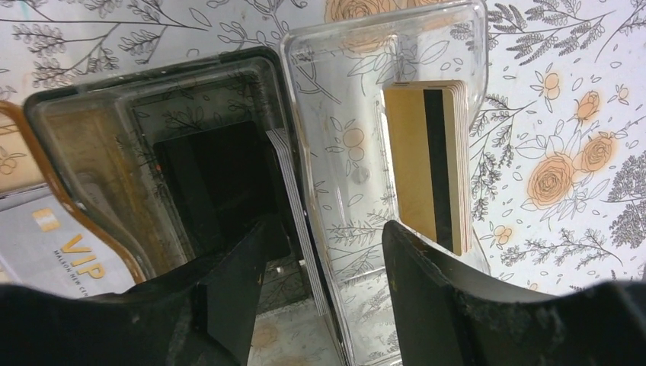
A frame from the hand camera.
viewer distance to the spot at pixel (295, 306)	9 in.
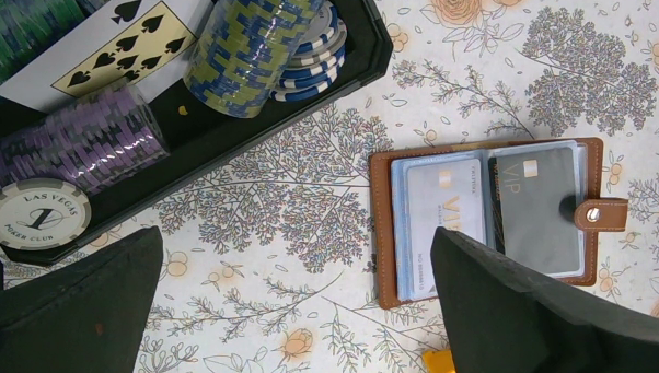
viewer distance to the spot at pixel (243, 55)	8 in.
